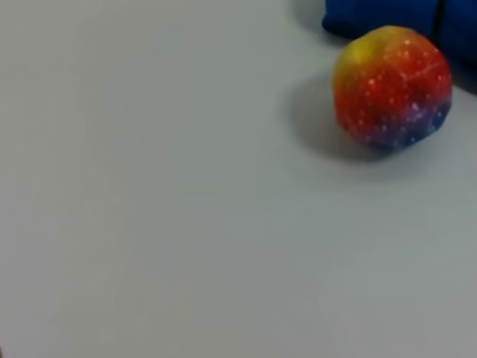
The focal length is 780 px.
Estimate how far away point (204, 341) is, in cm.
35.4
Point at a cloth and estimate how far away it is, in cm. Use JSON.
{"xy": [459, 14], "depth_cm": 43.9}
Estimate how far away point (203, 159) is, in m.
0.43
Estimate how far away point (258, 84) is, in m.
0.47
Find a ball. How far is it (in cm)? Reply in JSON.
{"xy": [391, 89], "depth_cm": 39.1}
